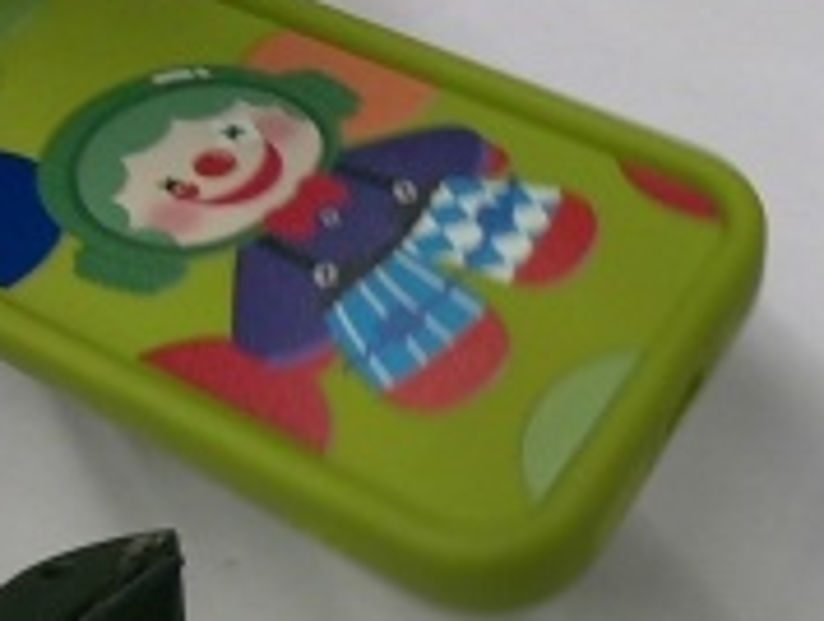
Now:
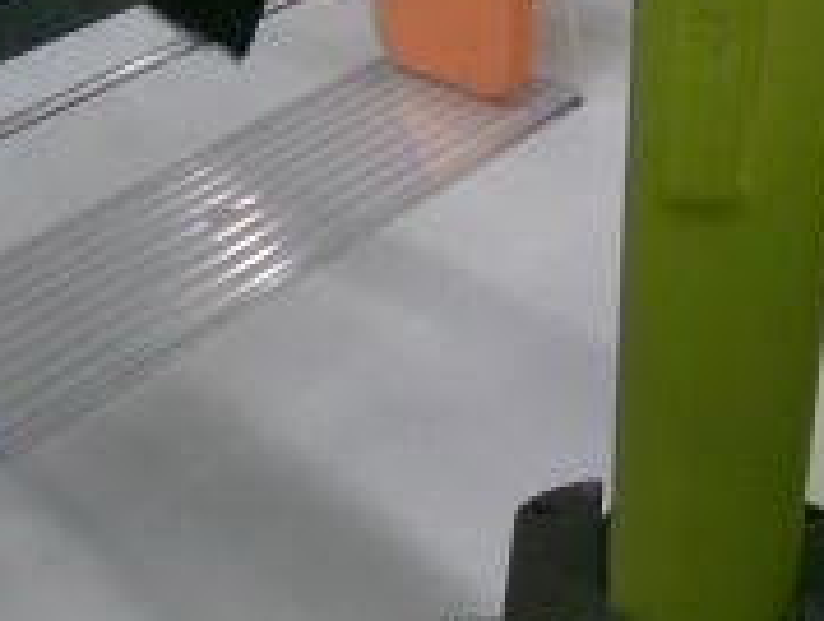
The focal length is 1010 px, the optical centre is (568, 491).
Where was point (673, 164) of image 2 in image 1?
moved
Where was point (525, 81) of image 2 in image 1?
out of view
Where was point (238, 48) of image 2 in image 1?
moved
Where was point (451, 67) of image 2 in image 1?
out of view
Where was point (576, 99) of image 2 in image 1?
out of view
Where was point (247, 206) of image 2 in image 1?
out of view
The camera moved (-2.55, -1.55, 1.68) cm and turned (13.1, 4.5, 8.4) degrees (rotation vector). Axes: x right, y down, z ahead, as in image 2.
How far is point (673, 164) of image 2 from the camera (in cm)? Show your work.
In image 1: it moved, so can't triangulate
Depth by eye: about 6.9 cm
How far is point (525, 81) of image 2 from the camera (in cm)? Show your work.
In image 1: out of view, so can't triangulate
Depth by eye: about 36.0 cm
